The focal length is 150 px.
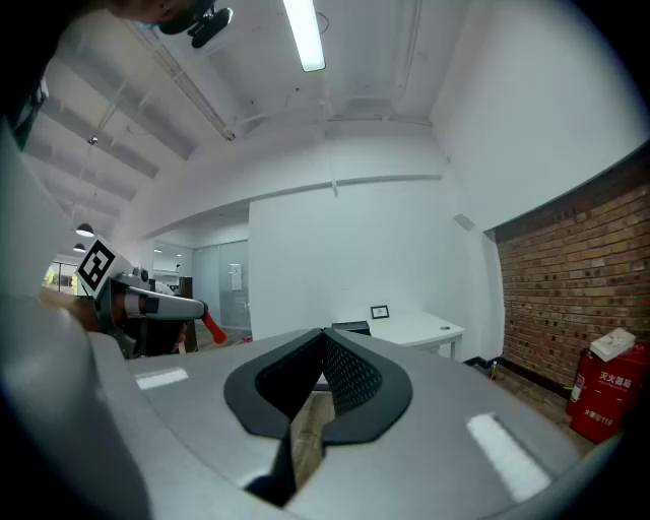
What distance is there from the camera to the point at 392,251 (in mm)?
1339

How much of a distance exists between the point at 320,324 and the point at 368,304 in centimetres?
46.9

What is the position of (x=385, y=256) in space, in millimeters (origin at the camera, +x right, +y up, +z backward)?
(529, -9, -1342)

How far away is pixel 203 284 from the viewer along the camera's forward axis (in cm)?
357.3

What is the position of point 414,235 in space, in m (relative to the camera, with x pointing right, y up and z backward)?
(0.829, 0.193, -1.331)

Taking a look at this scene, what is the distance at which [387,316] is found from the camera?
3.966ft

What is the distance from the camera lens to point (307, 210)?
1513mm

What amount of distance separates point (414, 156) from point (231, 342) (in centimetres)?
419.0

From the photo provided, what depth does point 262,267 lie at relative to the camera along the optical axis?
1483mm

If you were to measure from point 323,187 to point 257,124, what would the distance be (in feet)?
5.28

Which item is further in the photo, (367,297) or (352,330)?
(367,297)

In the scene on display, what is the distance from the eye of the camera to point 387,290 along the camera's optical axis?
129.3 cm

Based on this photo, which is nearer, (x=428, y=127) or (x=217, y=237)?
(x=428, y=127)

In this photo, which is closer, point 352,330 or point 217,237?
point 352,330

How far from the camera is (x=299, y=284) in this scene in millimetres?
1408

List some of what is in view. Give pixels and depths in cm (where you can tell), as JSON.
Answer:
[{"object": "box", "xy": [350, 328]}, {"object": "table", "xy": [421, 330], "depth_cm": 81.0}]

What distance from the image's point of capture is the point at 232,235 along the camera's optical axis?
11.921 ft

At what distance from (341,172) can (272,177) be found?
30.66 inches
